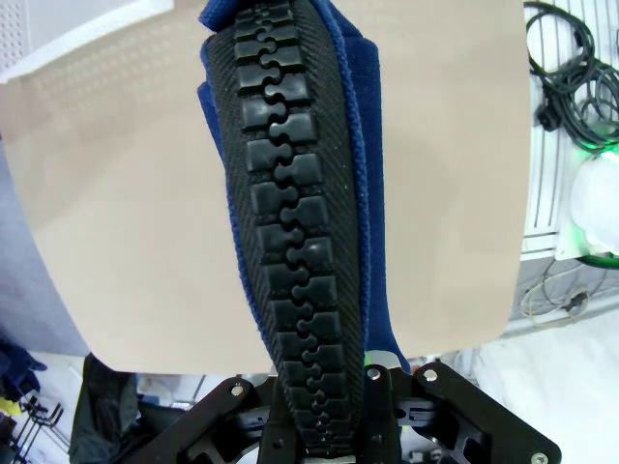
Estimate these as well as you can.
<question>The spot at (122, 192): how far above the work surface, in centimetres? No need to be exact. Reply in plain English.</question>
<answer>It's 0 centimetres up.</answer>
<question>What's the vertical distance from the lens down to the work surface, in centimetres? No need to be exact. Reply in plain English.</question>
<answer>It's 32 centimetres up.</answer>
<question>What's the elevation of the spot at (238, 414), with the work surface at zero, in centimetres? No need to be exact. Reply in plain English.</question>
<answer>It's 26 centimetres up.</answer>
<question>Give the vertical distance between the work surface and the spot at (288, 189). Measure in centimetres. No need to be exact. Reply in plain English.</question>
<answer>Its height is 26 centimetres.</answer>
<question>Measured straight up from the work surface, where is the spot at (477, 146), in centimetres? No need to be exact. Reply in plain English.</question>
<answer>It's 0 centimetres up.</answer>
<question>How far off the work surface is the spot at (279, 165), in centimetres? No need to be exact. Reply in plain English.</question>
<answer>It's 26 centimetres up.</answer>
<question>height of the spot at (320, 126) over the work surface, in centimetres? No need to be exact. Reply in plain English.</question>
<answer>Its height is 26 centimetres.</answer>
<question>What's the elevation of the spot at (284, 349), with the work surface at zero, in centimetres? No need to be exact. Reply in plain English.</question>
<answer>Its height is 27 centimetres.</answer>
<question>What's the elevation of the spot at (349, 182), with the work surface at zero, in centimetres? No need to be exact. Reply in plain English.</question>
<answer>Its height is 26 centimetres.</answer>
